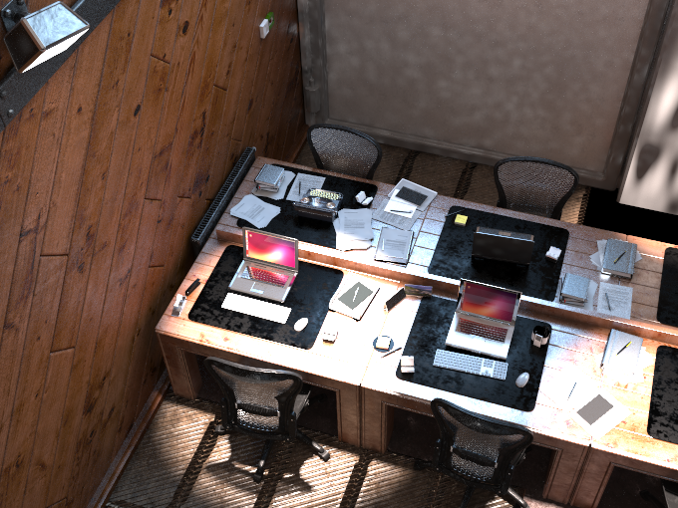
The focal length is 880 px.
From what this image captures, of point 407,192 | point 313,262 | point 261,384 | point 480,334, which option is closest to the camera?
point 261,384

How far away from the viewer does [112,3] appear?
443cm

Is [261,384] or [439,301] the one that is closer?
[261,384]

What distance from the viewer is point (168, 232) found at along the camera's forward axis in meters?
5.74

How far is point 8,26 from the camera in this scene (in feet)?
12.4

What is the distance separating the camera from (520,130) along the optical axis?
24.1 feet

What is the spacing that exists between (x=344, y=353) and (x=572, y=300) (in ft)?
4.94

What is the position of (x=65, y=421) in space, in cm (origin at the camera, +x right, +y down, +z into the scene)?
(-154, 95, 499)

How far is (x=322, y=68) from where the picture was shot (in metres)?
7.51

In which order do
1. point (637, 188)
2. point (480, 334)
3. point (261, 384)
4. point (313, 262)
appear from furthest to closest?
point (637, 188)
point (313, 262)
point (480, 334)
point (261, 384)

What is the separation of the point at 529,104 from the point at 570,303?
84.0 inches

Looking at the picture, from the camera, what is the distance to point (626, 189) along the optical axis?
23.0 feet

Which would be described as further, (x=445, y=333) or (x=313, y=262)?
(x=313, y=262)

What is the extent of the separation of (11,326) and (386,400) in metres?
2.19

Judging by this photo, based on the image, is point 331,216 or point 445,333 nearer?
point 445,333

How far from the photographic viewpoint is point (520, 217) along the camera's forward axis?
6.18 metres

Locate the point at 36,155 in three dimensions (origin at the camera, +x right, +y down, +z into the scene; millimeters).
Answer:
(-1415, -458, 4189)

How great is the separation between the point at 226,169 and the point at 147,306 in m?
1.29

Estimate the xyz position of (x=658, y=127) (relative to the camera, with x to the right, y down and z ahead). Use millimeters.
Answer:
(2360, -931, 6507)

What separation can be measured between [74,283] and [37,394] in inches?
24.2

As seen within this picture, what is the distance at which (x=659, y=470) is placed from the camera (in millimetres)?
4912

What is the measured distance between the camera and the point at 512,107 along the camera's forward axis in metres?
7.21

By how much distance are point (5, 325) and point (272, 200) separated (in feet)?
8.17
